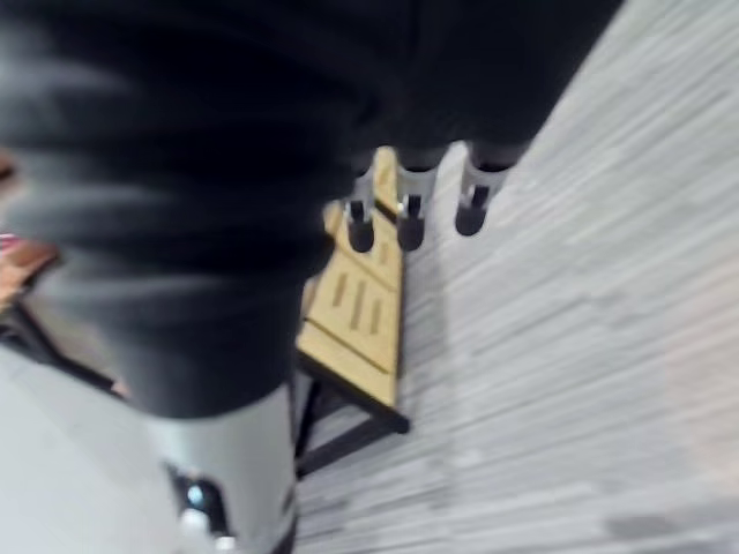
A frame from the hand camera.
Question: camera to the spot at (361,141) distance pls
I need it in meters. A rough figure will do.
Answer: 0.07 m

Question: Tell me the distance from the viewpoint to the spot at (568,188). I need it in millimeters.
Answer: 819 mm

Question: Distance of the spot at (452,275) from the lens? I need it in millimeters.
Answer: 965 mm

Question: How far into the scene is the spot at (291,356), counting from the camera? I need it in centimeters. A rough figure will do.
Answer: 8 cm

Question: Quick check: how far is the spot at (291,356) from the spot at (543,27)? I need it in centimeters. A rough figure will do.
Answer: 8 cm

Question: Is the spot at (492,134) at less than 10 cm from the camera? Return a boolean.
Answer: True

